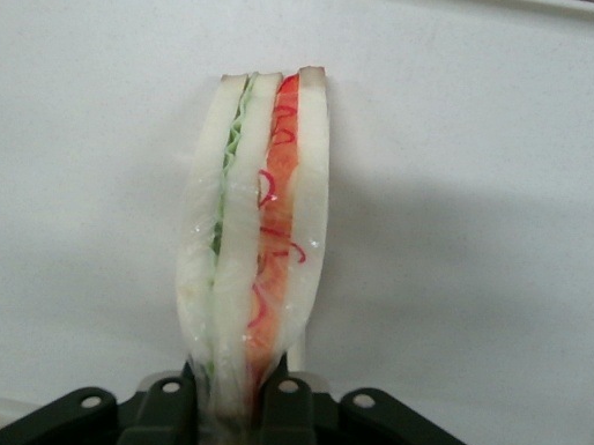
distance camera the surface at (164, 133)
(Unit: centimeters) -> 20.7 cm from the camera.
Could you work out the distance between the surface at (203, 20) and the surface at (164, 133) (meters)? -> Around 0.054 m.
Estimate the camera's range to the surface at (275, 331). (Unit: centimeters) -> 12.5 cm from the camera.
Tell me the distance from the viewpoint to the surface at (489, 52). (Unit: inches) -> Around 7.6 in.
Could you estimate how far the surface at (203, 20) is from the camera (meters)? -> About 0.193 m.
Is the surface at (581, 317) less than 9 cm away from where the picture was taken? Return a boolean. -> false
